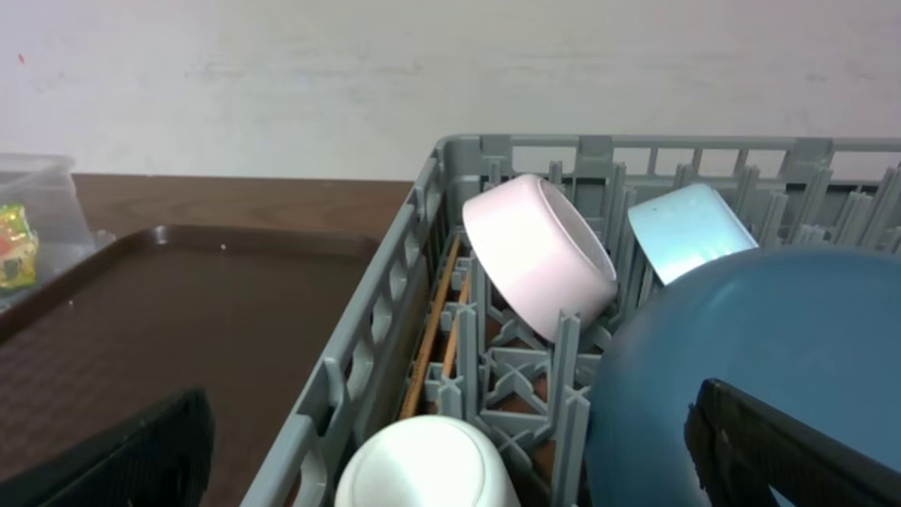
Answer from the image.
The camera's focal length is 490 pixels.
**Question:** How far ahead of your fingertips is the glossy brown tray @ (197,307), counting only the way the gripper faces?
A. 22.7 inches B. 46.7 inches C. 96.2 inches D. 11.0 inches
**Answer:** D. 11.0 inches

**Question:** Please find the distance between the wooden chopstick @ (415,389) and the gripper's fingertips.
A. 8.5 inches B. 42.5 inches C. 14.5 inches D. 24.9 inches
**Answer:** A. 8.5 inches

**Question:** Is the glossy brown tray @ (197,307) right of the gripper or left of it?
A. right B. left
**Answer:** B. left

